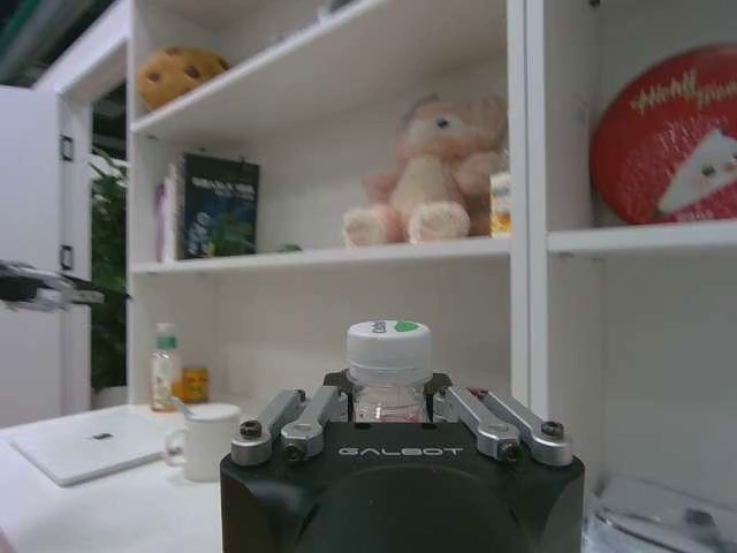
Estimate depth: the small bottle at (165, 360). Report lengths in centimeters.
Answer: I'd say 104.8 centimeters.
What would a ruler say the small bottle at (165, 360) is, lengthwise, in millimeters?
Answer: Maybe 200 millimeters.
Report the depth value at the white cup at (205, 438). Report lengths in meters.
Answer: 0.677 meters, roughly.
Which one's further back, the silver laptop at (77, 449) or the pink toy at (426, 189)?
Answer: That would be the silver laptop.
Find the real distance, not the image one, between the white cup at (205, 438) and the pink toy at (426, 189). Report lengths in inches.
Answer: Roughly 19.9 inches.
